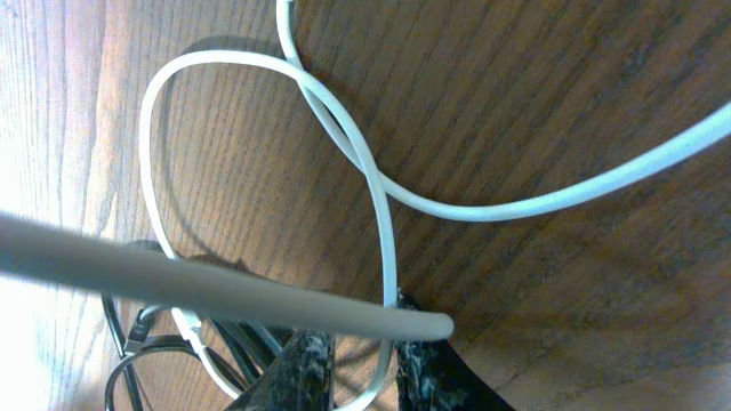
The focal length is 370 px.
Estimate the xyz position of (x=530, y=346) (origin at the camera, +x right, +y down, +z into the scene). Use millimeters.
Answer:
(37, 31, 80)

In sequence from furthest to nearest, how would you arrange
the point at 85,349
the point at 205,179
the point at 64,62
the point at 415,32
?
the point at 85,349
the point at 64,62
the point at 205,179
the point at 415,32

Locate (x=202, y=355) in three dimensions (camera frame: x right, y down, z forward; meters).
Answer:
(-0.066, 0.063, 0.153)

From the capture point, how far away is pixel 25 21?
0.17 m

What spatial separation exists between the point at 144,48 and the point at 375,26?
0.09 meters

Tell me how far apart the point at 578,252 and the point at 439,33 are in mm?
51

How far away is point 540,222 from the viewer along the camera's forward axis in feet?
0.24

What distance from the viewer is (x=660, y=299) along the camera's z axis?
6.5 cm

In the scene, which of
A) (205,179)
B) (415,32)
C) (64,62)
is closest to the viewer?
(415,32)

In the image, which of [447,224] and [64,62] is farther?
[64,62]

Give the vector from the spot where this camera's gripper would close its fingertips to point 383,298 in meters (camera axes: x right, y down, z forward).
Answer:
(0.006, -0.010, 0.004)

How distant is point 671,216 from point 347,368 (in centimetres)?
9.0

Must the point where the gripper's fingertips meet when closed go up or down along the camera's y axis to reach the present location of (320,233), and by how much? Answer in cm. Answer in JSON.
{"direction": "up", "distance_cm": 2.6}

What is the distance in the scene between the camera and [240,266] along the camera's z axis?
0.13 metres

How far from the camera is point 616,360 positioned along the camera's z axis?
2.81 inches

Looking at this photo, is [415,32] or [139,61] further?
[139,61]

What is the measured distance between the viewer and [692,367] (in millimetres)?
65

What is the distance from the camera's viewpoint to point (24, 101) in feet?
0.63

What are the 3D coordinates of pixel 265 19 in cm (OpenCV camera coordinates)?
(-2.5, -4.8, 9.6)

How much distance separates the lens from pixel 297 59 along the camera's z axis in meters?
0.09

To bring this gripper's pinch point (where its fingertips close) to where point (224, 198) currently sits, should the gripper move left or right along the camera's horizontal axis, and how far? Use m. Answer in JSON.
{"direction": "left", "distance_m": 0.046}

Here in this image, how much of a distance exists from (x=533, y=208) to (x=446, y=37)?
1.49 inches

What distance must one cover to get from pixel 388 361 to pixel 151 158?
0.12 metres

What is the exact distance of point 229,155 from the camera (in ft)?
0.39

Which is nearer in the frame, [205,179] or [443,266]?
[443,266]

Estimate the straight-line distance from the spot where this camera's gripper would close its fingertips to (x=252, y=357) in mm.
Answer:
53

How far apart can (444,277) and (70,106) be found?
7.20 inches
